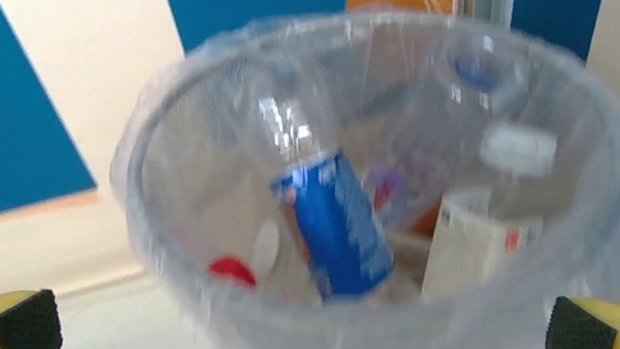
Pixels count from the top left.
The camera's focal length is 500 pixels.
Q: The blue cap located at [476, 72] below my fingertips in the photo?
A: No
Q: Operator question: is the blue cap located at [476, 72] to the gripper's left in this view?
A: No
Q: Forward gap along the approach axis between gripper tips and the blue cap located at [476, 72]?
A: Approximately 26.2 cm
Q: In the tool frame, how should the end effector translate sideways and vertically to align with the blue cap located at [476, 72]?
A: 12.0 cm to the right, 4.2 cm down
